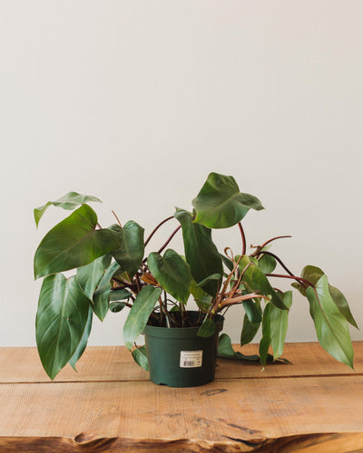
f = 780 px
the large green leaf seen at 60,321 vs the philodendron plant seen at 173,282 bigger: The philodendron plant
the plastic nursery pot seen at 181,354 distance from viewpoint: 5 feet
